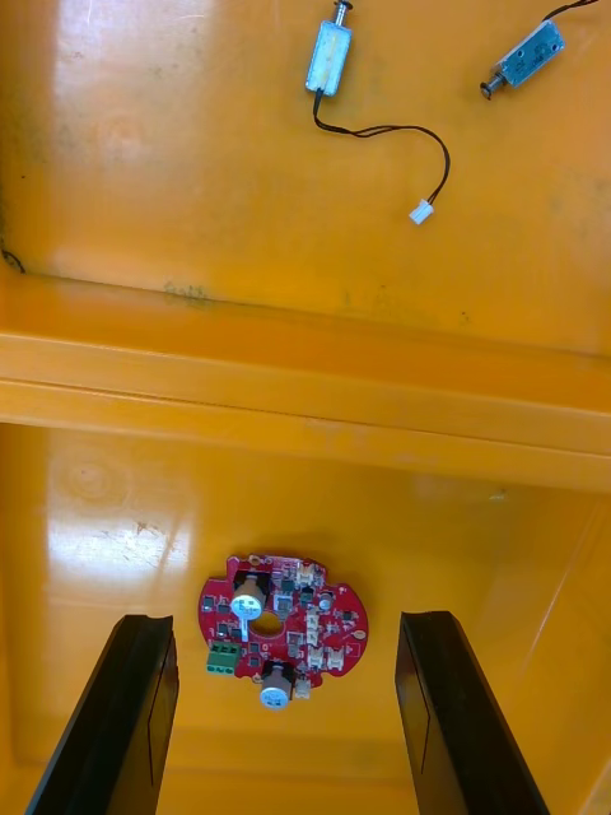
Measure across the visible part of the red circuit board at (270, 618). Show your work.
True size ~ 8.9 cm
Endpoints: (199, 612), (366, 628)
Size in pixels = sqrt((366 - 199)**2 + (628 - 612)**2) = 168 px
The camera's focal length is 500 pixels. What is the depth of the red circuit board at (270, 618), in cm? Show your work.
Distance from the camera = focal length * true size / size in pixels = 500 * 8.9 / 168 = 26.5 cm
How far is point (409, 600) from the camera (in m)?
0.275
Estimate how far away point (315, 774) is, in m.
0.330
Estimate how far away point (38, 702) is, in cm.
29.6
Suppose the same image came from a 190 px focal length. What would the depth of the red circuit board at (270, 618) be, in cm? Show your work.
Distance from the camera = focal length * true size / size in pixels = 190 * 8.9 / 168 = 10.1 cm
